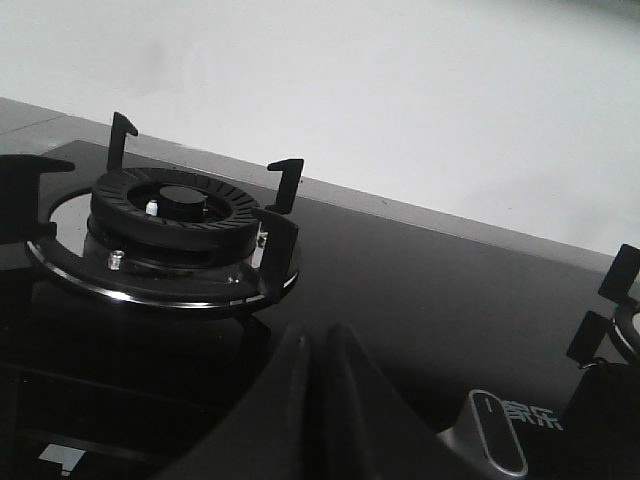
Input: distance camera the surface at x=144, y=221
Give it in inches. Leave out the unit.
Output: 11.4
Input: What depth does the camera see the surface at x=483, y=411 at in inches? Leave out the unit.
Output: 7.7
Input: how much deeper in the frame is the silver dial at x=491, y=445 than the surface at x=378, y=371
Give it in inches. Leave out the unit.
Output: 3.5
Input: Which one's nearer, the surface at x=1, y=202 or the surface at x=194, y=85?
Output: surface at x=1, y=202
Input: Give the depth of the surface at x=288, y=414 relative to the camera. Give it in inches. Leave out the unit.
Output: 3.0
